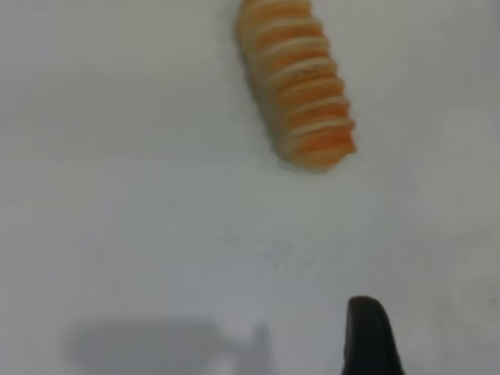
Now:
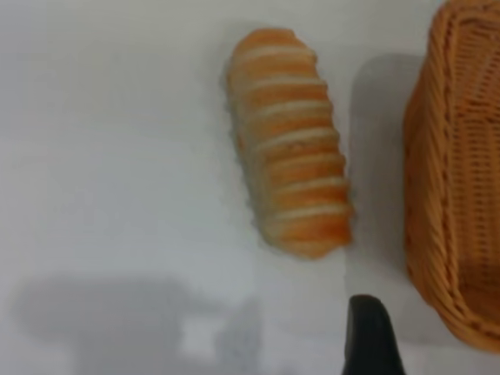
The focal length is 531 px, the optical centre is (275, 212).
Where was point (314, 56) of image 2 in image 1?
[307, 2]
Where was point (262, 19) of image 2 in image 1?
out of view
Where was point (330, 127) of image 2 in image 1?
[328, 57]
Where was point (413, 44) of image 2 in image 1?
out of view
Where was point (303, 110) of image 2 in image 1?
[301, 45]
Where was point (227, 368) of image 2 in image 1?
[265, 265]
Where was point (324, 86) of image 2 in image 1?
[320, 25]
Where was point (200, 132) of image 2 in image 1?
[219, 79]
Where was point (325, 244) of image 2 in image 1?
[333, 153]
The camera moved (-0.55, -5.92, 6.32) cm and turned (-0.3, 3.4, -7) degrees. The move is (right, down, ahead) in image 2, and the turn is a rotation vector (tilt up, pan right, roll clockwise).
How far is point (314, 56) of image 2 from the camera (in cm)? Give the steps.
In image 1: (307, 2)
Lens distortion: small
With the camera's turn undone = (307, 2) rotated by (0.3, -3.4, 7) degrees = (301, 3)
Parallax in y = 3 − 56 = -53 px
Pixels from centre = 3 − 212 = -209 px
Depth = (focal length × move down − pixels from centre × move ahead) ÷ parallax = (531 × (-5.92) − (-209) × 6.32) ÷ (-53) = (-3143.52 − (-1320.88)) ÷ (-53) = -1822.64 ÷ (-53) = 34.4 cm
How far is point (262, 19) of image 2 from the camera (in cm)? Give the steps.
In image 1: out of view, so can't triangulate
Depth ≈ 37.3 cm
